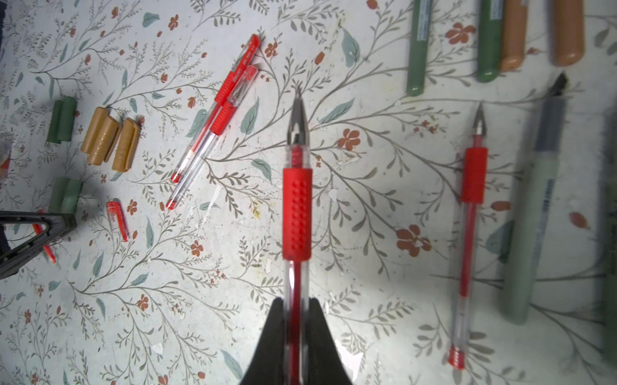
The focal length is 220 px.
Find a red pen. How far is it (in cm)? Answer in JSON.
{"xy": [251, 46], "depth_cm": 18.6}
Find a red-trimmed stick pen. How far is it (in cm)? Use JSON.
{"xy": [299, 242], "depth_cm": 7.3}
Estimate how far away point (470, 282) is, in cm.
12.1
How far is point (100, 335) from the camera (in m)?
0.240
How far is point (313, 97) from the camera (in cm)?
17.1
